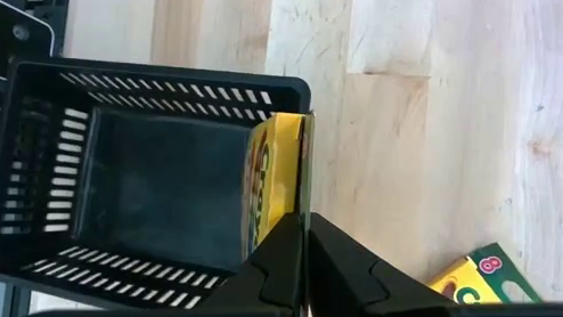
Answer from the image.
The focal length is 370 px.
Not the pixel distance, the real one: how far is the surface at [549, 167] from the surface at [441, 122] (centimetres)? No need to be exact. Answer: approximately 6 centimetres
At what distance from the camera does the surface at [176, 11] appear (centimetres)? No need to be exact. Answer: approximately 23 centimetres
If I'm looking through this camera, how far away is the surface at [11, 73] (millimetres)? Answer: approximately 185 millimetres
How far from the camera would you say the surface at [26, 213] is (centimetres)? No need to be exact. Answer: approximately 20 centimetres
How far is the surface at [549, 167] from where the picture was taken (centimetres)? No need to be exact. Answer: approximately 18 centimetres
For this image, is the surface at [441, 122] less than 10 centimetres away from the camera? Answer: no
